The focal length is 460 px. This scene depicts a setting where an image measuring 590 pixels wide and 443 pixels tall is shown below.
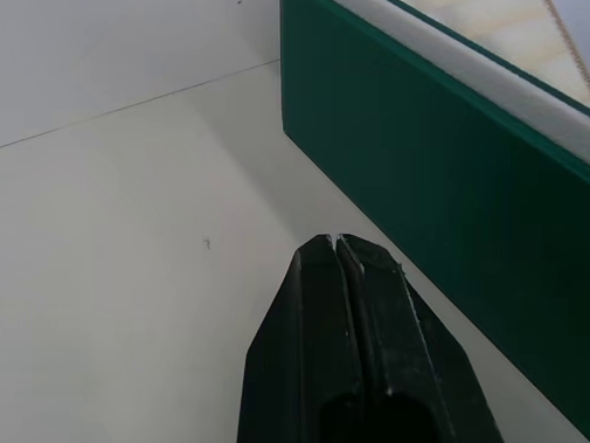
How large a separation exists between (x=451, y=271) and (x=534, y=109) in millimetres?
50

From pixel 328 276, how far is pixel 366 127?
6.6 cm

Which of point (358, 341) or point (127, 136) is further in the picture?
point (127, 136)

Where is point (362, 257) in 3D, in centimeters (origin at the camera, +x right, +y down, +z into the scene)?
(1.2, 0.6, 7.9)

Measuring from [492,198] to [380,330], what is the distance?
52 mm

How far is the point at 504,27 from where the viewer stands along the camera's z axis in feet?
0.372

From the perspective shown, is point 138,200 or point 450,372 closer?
point 450,372

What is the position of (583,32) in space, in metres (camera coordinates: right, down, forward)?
(0.045, -0.030, 0.070)

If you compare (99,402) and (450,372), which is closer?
(450,372)

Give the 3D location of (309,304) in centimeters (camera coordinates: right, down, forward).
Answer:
(0.2, 1.2, 6.8)

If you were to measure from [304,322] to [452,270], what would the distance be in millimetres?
69

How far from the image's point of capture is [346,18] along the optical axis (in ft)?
0.380

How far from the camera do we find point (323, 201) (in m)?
0.151

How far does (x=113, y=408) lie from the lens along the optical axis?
10.8cm

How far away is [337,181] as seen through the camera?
0.153 meters

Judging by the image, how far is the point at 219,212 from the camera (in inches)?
5.84

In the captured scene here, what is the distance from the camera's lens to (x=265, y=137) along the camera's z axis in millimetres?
171

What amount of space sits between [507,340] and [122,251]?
0.109 m

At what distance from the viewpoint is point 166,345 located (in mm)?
118

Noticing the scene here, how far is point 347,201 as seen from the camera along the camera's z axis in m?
0.151

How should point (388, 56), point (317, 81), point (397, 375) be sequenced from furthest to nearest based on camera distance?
point (317, 81) → point (388, 56) → point (397, 375)

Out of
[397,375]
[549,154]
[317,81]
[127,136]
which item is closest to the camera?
[397,375]

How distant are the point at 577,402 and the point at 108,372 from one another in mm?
109
